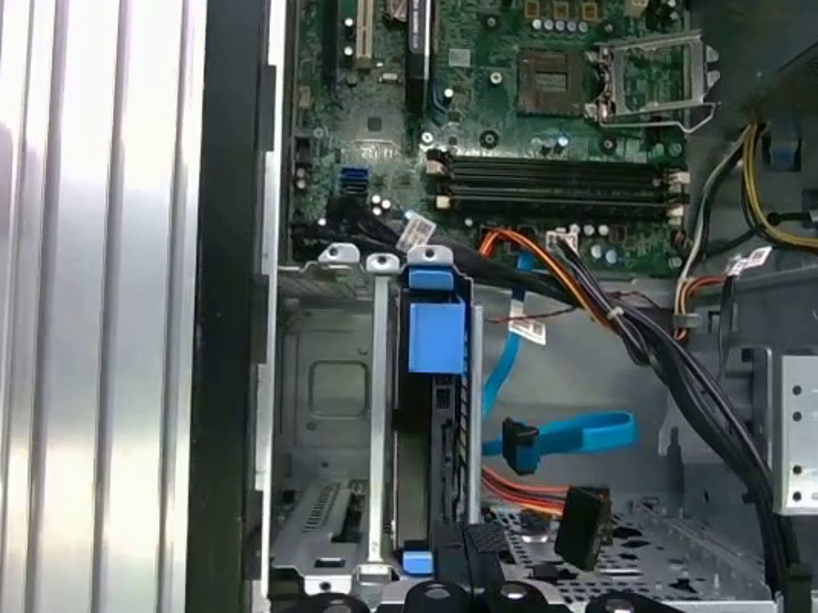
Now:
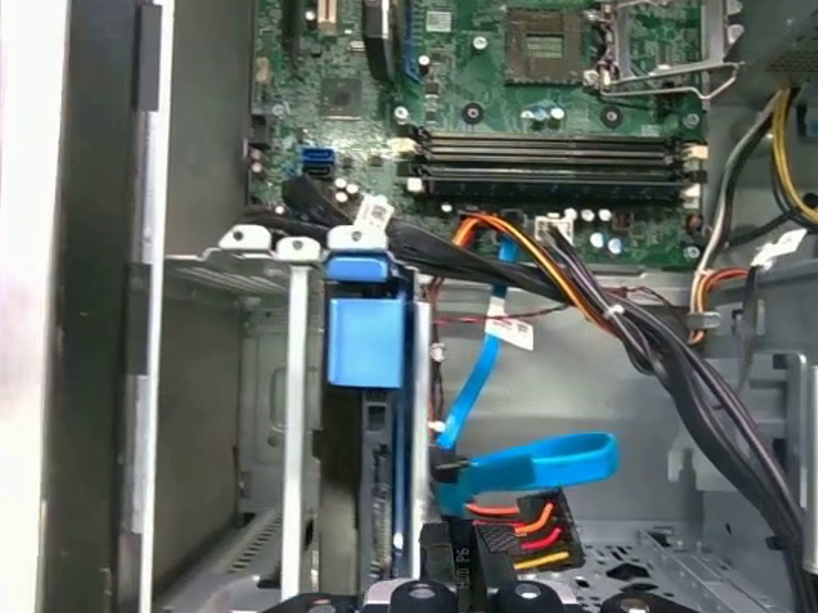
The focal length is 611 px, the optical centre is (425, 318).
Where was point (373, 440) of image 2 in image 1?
[440, 416]
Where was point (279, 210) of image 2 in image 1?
[321, 222]
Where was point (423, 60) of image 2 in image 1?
[448, 92]
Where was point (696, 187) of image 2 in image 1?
[679, 207]
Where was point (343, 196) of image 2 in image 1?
[378, 211]
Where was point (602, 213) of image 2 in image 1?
[601, 228]
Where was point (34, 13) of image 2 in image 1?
[89, 38]
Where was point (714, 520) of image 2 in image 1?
[694, 489]
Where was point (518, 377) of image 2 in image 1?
[531, 367]
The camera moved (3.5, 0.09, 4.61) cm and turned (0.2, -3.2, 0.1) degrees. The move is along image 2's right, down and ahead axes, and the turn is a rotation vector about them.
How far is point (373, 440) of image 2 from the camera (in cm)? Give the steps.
Same point in image 1: (440, 416)
Lens distortion: small
Without the rotation = (440, 416) rotated by (-0.2, 3.2, -0.1) degrees = (474, 418)
Disparity in x = 474 - 373 = 101 px
Pixels from centre = 474 - 425 = 49 px
Depth = (focal length * move right - pixels from centre * move ahead) / disparity = (611 * 3.5 - 49 * 4.61) / 101 = (2138.5 - 225.89) / 101 = 1912.61 / 101 = 18.9 cm
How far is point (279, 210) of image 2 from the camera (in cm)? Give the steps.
Same point in image 1: (321, 222)
Lens distortion: small
Without the rotation = (321, 222) rotated by (-0.2, 3.2, -0.1) degrees = (356, 225)
Disparity in x = 356 - 279 = 77 px
Pixels from centre = 356 - 425 = -69 px
Depth = (focal length * move right - pixels from centre * move ahead) / disparity = (611 * 3.5 - (-69) * 4.61) / 77 = (2138.5 - (-318.09)) / 77 = 2456.59 / 77 = 31.9 cm
